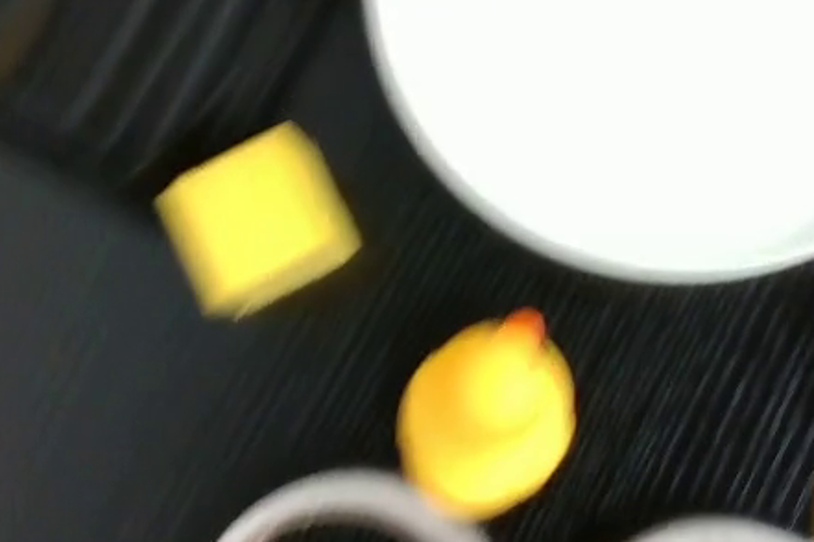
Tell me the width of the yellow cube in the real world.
Approximately 0.054 meters

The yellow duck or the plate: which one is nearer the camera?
The yellow duck

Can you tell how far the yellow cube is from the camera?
Approximately 0.319 meters

